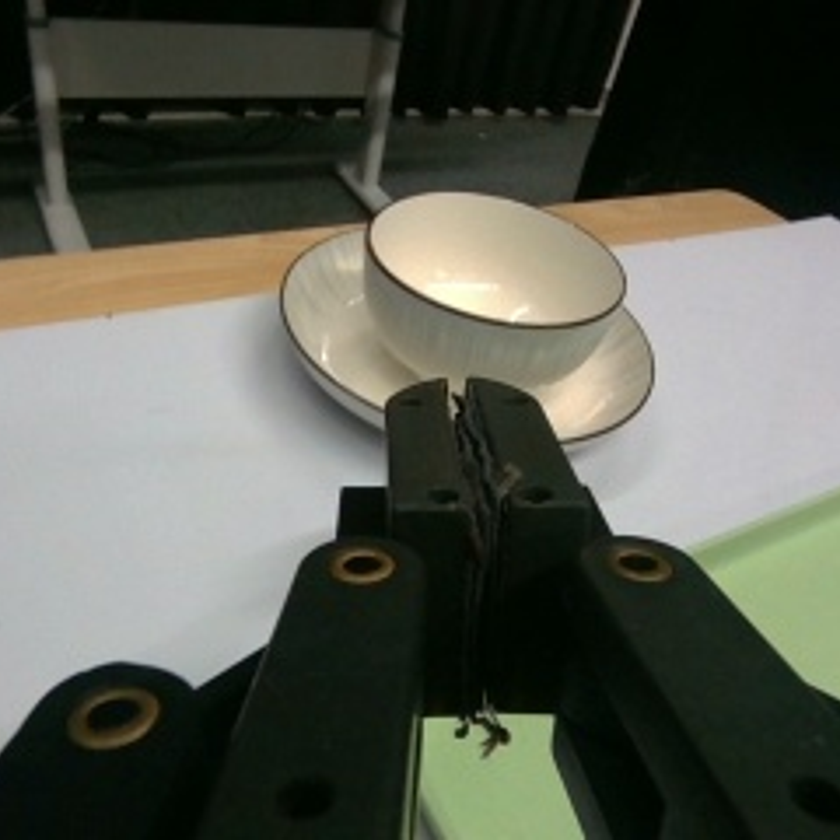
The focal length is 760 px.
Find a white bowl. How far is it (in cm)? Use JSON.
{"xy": [495, 288], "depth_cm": 37.3}
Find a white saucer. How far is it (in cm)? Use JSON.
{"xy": [593, 400], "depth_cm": 34.6}
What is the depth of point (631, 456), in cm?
34.9
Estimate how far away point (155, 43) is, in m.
1.558
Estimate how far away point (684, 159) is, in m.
1.419
